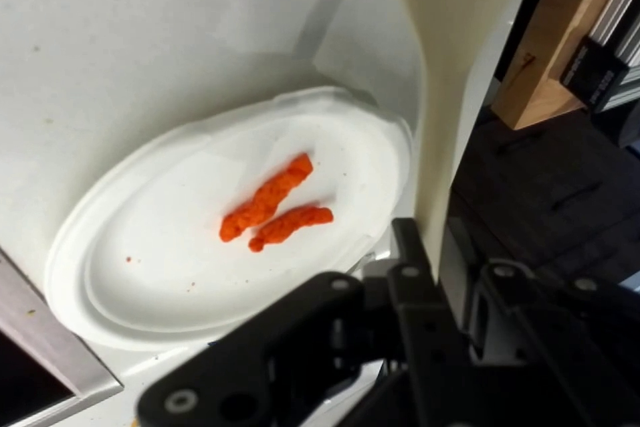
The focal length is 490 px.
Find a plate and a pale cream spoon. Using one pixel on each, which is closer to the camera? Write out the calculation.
Plate: at (153, 253), depth: about 19.0 cm
Pale cream spoon: at (441, 93), depth: about 14.9 cm
Comparison: 14.9 < 19.0
Answer: pale cream spoon
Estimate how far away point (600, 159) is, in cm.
176.0
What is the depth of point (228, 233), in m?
0.190
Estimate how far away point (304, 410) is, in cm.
10.9
